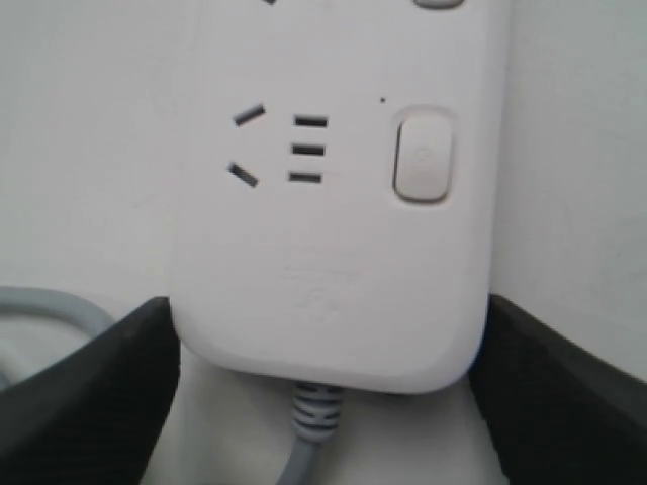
### In this picture, how far from the camera is the surface at x=184, y=283?
A. 0.11 m B. 0.22 m
A

### How far off is the surface at x=480, y=21 from the surface at x=184, y=283?
A. 0.04 m B. 0.01 m C. 0.08 m D. 0.02 m
C

### At what distance from the camera does the surface at x=569, y=195 appear?
A. 0.06 m B. 0.03 m C. 0.12 m D. 0.02 m
C

### Please tell me the depth of the surface at x=221, y=210 as seen from the camera.
A. 0.11 m B. 0.19 m
A

### what is distance of the surface at x=392, y=457 to the camera
A. 0.13 m B. 0.08 m C. 0.05 m
A

### Give me the depth of the surface at x=480, y=21.
A. 0.15 m B. 0.05 m C. 0.07 m D. 0.10 m
D

